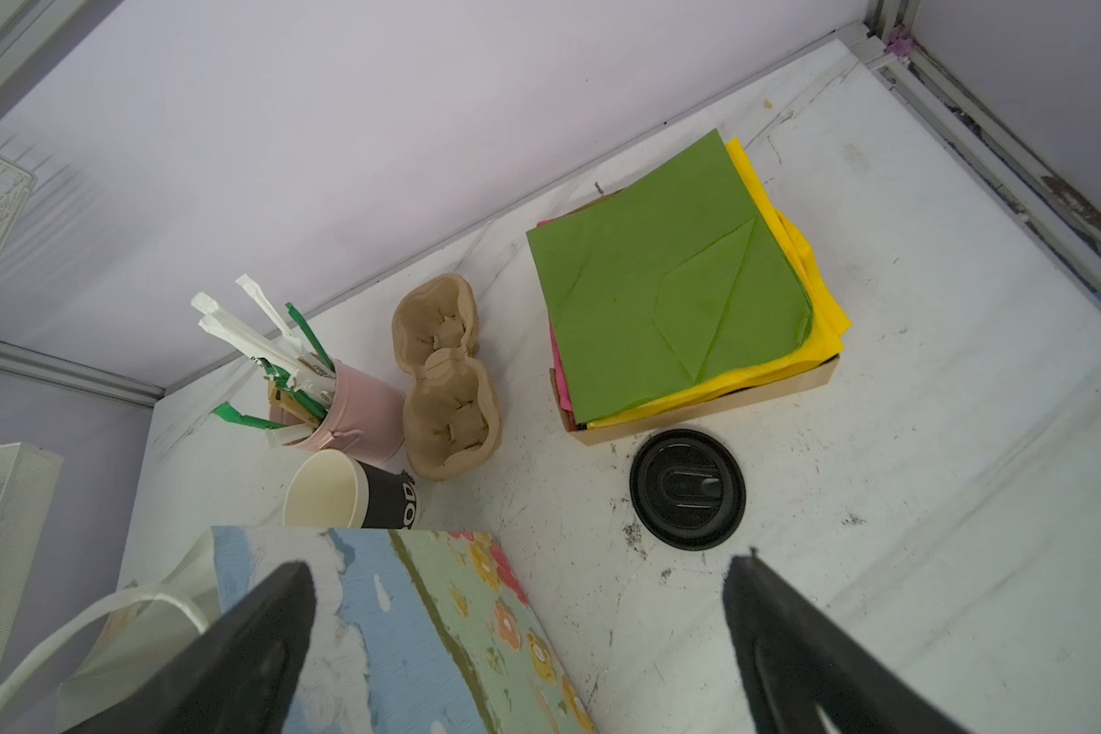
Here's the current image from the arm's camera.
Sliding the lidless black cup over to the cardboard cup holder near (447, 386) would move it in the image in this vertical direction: up.
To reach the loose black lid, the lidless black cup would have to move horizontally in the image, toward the right.
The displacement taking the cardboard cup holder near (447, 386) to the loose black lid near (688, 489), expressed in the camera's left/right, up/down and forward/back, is 21 centimetres to the right, 6 centimetres down and 11 centimetres back.
